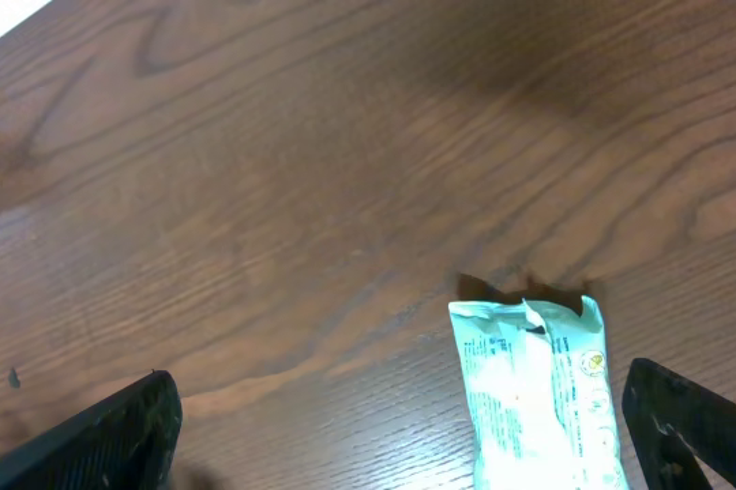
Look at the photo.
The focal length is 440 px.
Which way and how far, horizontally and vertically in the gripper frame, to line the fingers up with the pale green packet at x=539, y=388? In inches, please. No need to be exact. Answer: 3 to the right, then 3 down
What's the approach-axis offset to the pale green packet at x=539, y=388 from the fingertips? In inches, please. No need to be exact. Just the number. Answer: 4
